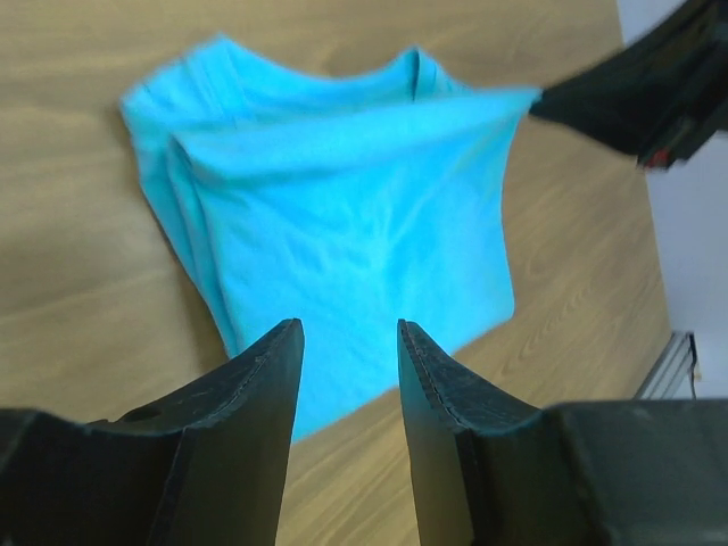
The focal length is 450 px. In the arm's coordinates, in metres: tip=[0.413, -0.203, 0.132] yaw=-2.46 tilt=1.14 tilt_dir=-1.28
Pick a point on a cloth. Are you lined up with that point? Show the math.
Cloth: pixel (332, 204)
Where the gripper would land if lowered vertically: (235, 328)
Gap right in the picture ≈ 0.056 m
Gap up in the picture ≈ 0.073 m
Picture right, in the arm's axes = (cos(yaw), sin(yaw)) = (cos(-2.46), sin(-2.46)) = (-0.777, -0.630)
Picture up, in the arm's axes = (-sin(yaw), cos(yaw)) = (0.630, -0.777)
Move = gap right × picture right + gap up × picture up = 0.056 × (-0.777, -0.630) + 0.073 × (0.630, -0.777) = (0.002, -0.092) m
Goal = tip + move = (0.413, -0.203) + (0.002, -0.092) = (0.415, -0.295) m
Length of the move = √(0.002² + (-0.092)²) = 0.092 m
Lined up (within 0.02 m)? 0.092 ≥ 0.02, so no
